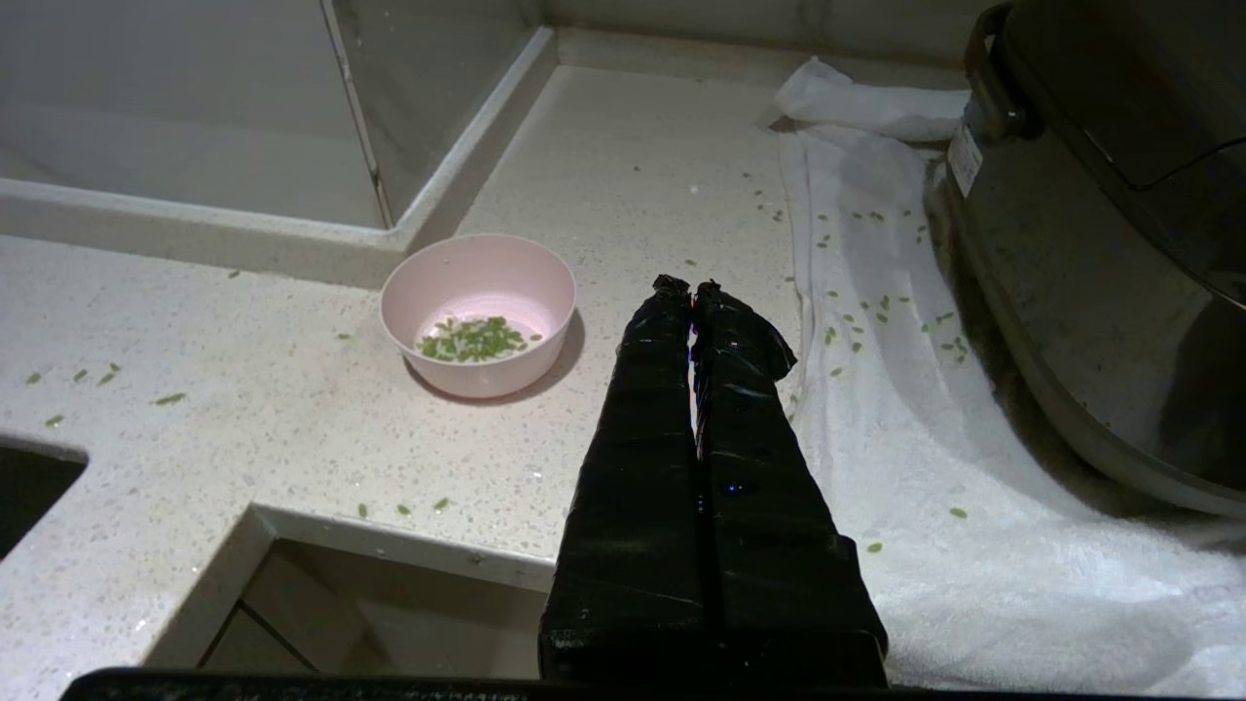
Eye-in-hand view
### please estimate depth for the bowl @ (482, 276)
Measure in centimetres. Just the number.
44.1

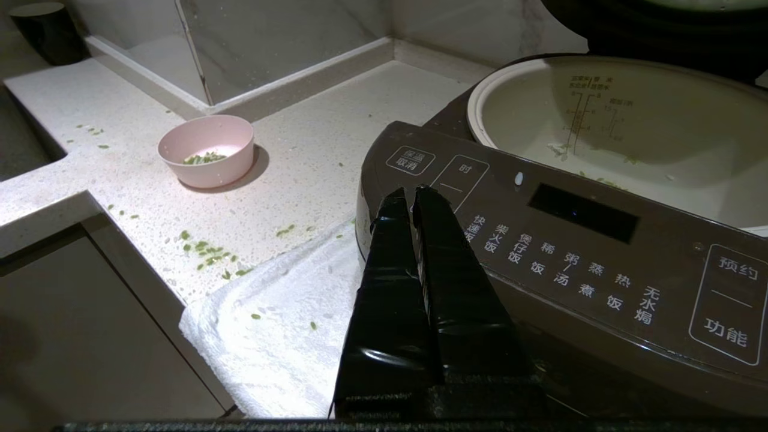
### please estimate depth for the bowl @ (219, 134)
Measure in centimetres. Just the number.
54.9

